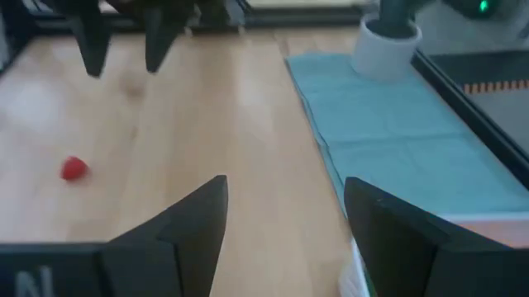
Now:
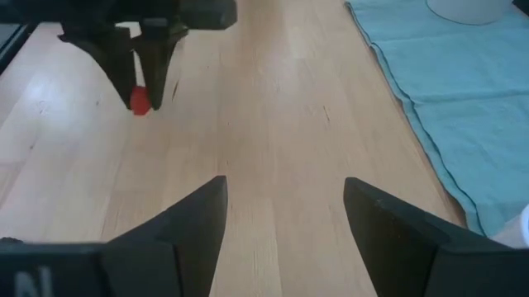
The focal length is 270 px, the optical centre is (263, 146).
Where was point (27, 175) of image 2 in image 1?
out of view
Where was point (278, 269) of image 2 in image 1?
hidden
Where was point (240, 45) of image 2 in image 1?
[194, 94]
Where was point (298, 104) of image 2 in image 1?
[238, 146]
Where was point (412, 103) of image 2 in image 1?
[327, 146]
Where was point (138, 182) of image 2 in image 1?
[95, 213]
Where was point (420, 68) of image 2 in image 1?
[337, 117]
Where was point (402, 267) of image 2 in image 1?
on the gripper
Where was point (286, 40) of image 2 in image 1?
[233, 90]
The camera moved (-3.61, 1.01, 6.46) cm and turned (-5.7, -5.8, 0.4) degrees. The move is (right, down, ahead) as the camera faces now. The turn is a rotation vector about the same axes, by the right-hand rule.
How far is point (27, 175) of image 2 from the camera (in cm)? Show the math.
Same point in image 1: out of view, so can't triangulate
Estimated depth ≈ 25.5 cm
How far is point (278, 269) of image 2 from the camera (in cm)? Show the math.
Same point in image 1: hidden, so can't triangulate
Estimated depth ≈ 19.9 cm
